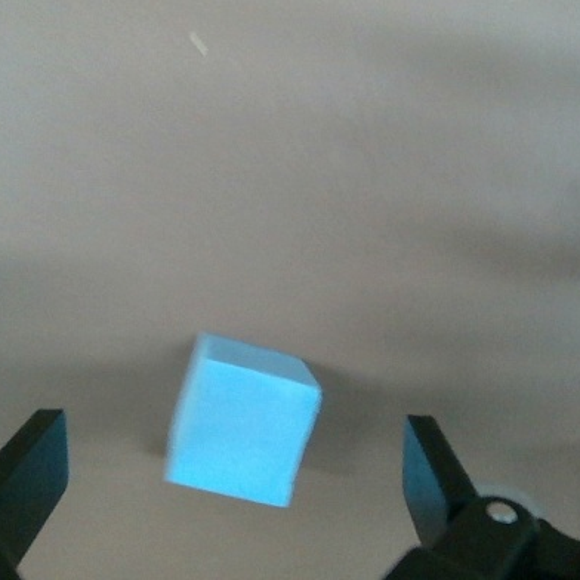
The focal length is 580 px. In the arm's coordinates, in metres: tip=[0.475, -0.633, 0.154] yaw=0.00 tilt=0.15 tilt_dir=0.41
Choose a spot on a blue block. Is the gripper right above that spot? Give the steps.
Blue block: at (249, 401)
Spot straight below the gripper: (220, 364)
Gap right in the image ≈ 0.012 m
Gap up in the image ≈ -0.017 m
Image right, in the arm's axes = (cos(yaw), sin(yaw)) = (cos(0.00), sin(0.00)) = (1.000, 0.000)
Image up, in the arm's axes = (-sin(yaw), cos(yaw)) = (0.000, 1.000)
Move = gap right × image right + gap up × image up = 0.012 × (1.000, 0.000) + (-0.017) × (0.000, 1.000) = (0.012, -0.017) m
Goal = tip + move = (0.475, -0.633) + (0.012, -0.017) = (0.487, -0.650) m
Distance to move = √(0.012² + (-0.017)²) = 0.021 m
Lined up (within 0.02 m)? 0.021 ≥ 0.02, so no
